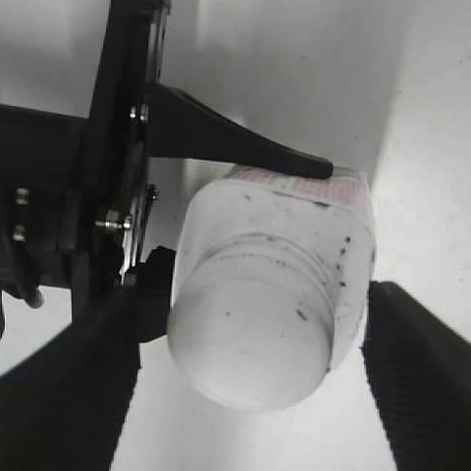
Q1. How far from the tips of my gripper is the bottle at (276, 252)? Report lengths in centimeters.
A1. 2.0 cm

